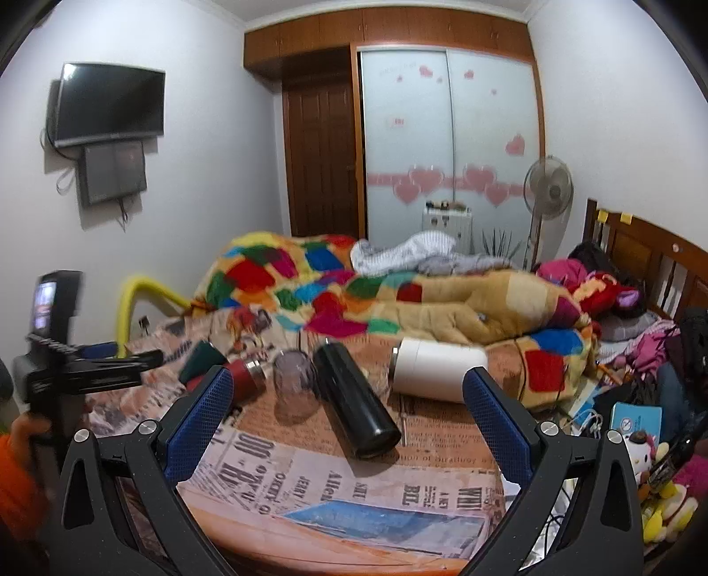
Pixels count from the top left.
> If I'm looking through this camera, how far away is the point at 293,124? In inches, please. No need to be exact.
98 inches
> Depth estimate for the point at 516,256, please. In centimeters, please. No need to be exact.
193 centimeters
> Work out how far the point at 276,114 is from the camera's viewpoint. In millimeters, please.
2462 millimeters
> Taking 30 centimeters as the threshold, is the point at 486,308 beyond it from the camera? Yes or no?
yes
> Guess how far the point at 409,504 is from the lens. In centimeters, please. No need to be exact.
24 centimeters
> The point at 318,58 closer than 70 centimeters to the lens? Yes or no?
no
